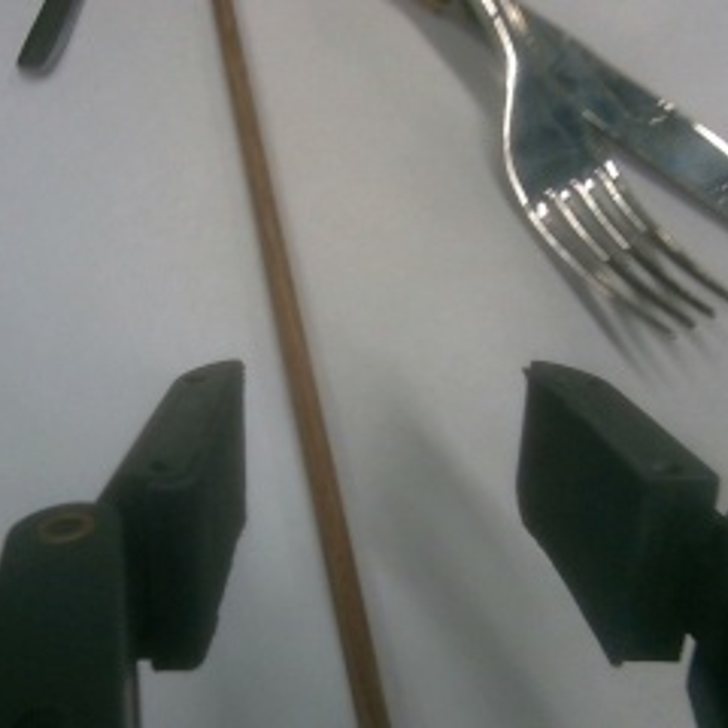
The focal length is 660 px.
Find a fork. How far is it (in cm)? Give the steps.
Position in the image: (586, 213)
Opposite edges: (523, 208), (604, 149)
Span in pixels = sqrt((604 - 523)^2 + (208 - 149)^2) = 100 px
Physical span ≈ 2.3 cm
Depth = focal length * physical span / span in pixels = 660 * 2.3 / 100 = 15.2 cm
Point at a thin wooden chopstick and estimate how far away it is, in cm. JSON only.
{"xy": [313, 435], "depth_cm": 13.9}
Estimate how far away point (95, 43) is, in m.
0.166
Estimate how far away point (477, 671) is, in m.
0.127
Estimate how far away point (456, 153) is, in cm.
15.3
